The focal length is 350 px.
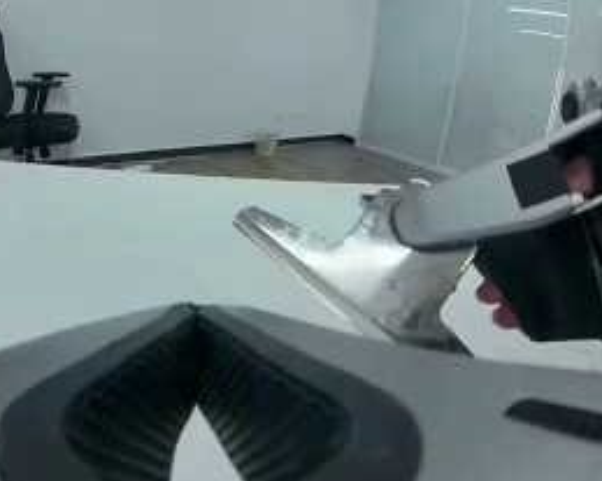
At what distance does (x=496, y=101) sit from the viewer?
143.78 inches

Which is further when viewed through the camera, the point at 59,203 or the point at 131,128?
the point at 131,128

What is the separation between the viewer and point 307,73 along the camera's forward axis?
12.014ft

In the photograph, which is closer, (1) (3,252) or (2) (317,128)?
(1) (3,252)

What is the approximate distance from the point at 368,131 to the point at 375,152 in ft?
0.960

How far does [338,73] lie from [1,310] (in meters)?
4.495

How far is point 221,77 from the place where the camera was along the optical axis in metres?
2.765

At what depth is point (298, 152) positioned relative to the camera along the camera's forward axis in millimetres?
3843

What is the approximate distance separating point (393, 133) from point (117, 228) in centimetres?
456.4

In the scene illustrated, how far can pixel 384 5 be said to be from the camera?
12.850ft

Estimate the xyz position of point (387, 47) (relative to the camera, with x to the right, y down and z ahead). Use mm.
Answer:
(1209, -2345, 4106)

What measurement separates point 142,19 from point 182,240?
243.9cm

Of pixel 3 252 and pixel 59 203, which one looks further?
pixel 59 203

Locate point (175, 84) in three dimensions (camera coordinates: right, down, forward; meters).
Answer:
(-0.956, -1.213, 2.439)

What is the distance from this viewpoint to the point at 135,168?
7.800ft

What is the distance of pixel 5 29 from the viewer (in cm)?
129.6

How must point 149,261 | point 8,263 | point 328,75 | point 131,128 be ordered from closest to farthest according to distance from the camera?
point 8,263 < point 149,261 < point 131,128 < point 328,75

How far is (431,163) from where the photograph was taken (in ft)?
14.158

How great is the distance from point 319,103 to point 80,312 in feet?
13.802

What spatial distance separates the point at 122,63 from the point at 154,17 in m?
0.442

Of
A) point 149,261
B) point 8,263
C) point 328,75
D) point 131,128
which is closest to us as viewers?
point 8,263

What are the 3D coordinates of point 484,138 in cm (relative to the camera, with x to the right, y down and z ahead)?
(211.4, -103.3, 387.0)

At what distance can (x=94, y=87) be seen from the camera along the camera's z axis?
6.339 ft
